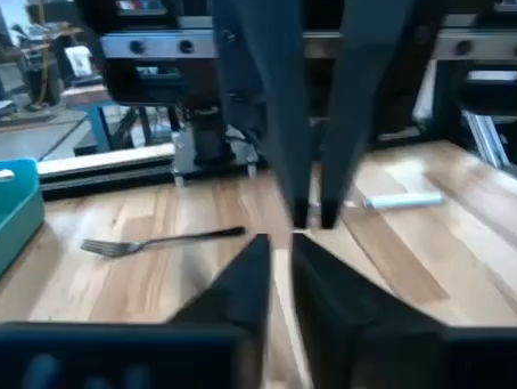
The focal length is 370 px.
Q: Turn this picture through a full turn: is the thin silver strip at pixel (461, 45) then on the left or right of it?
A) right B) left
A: A
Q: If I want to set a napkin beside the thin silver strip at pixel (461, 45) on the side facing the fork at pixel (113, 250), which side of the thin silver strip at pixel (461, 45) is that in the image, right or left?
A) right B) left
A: B
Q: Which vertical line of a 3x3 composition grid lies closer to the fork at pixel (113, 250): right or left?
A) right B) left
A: B
